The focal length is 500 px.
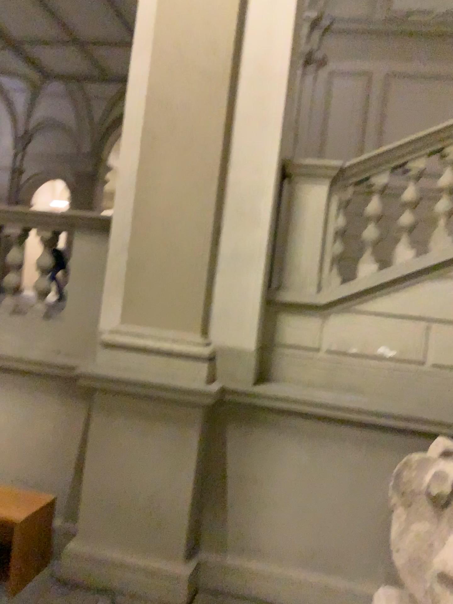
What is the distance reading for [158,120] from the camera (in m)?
3.26

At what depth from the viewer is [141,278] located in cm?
320

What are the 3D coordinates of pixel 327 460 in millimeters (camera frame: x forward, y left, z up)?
(3113, -633, -1019)

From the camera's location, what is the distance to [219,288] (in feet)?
10.6

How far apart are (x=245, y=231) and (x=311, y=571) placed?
7.02 ft

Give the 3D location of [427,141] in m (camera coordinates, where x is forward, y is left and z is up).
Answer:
(3.39, -1.36, 1.04)

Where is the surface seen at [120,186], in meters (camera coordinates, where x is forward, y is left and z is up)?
(3.39, 0.71, 0.73)

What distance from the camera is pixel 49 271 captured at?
3.63 metres

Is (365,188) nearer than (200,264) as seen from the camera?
No

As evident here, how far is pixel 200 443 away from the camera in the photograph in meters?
3.24

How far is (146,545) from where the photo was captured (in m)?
3.05

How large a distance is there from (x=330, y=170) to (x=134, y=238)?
144cm

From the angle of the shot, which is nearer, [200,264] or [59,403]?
[200,264]

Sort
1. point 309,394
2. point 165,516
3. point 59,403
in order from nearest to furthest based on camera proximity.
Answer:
point 165,516 < point 309,394 < point 59,403

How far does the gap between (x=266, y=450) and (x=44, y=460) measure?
4.97 feet

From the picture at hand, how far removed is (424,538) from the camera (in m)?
1.98

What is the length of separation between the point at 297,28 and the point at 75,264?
2190 mm

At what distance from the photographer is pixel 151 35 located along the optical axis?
3291mm

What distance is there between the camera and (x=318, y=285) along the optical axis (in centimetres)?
347

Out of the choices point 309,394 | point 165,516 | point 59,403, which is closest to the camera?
point 165,516

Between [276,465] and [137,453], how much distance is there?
2.86 ft

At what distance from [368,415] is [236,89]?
2.24 m

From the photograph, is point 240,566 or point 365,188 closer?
point 240,566
